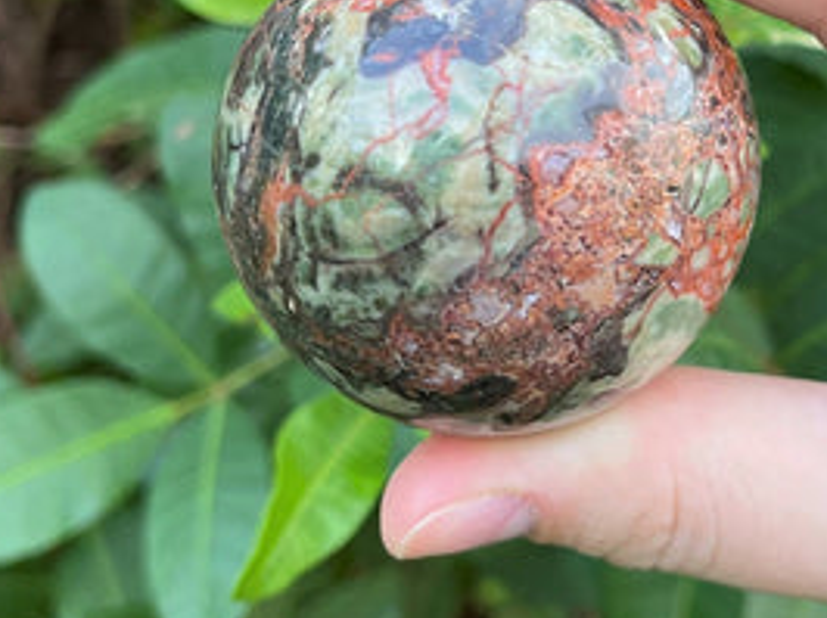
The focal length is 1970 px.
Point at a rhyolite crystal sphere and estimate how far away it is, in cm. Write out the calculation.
Position in the image: (489, 166)
Edges: (216, 166), (757, 166)
Span in the image = 757 - 216 = 541 px
True span ≈ 5.5 cm
Distance = focal length * true span / span in the image = 1970 * 5.5 / 541 = 20.0 cm
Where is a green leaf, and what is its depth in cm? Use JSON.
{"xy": [7, 479], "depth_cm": 23.8}
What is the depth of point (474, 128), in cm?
19.4
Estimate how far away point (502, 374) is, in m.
0.199
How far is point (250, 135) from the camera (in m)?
0.204
